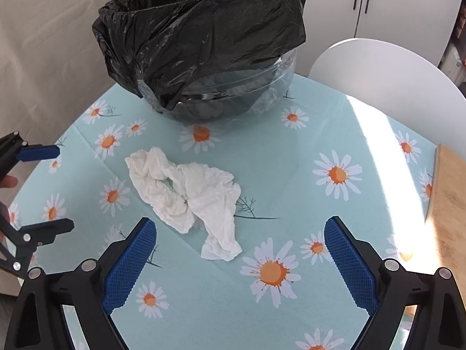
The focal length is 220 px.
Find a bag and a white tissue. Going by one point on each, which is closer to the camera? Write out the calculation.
Bag: pixel (193, 25), depth ≈ 14.5 cm
White tissue: pixel (203, 191), depth ≈ 23.4 cm
Comparison: 14.5 < 23.4
Closer: bag
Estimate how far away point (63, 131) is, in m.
0.503
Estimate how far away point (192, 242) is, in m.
0.220
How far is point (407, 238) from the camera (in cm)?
18.8
